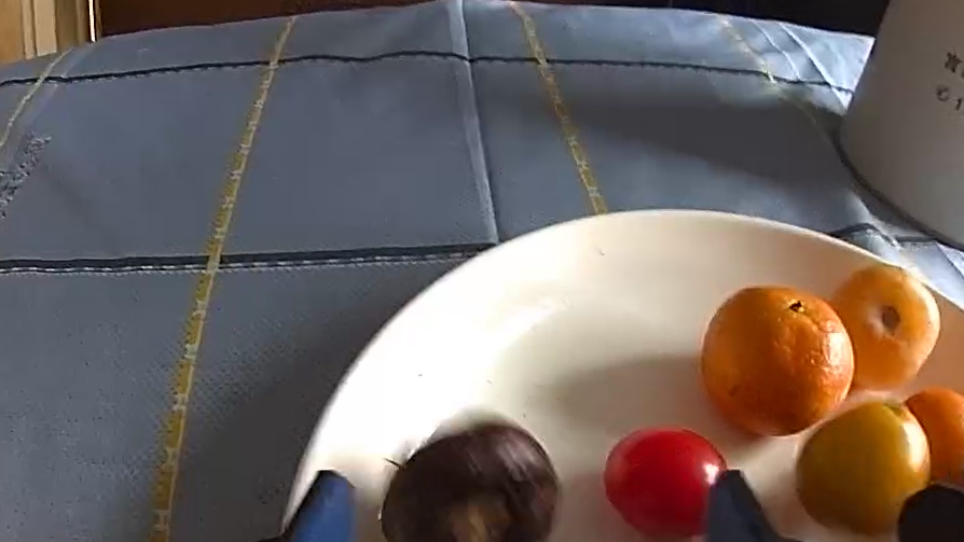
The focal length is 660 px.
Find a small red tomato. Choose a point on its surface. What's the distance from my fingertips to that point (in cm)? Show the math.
Where the fingertips would meet: pixel (526, 491), depth ≈ 13.1 cm
Small red tomato: pixel (663, 481), depth ≈ 15.3 cm
Ahead = object depth − fingertip depth = 15.3 − 13.1 = 2.2 cm
Right of the fingertips ≈ 3.3 cm
Down from the fingertips ≈ 0.4 cm
Distance = √(ahead² + right² + down²) = √(2.2² + 3.3² + 0.4²) = 4.0 cm
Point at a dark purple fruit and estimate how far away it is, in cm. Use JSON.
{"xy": [470, 502], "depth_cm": 14.1}
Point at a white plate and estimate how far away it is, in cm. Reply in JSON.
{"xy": [495, 299], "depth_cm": 19.0}
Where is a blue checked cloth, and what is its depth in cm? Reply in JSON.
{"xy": [107, 213], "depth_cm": 24.0}
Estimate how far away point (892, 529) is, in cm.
15.0
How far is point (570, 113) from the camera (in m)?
0.334
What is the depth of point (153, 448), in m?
0.172
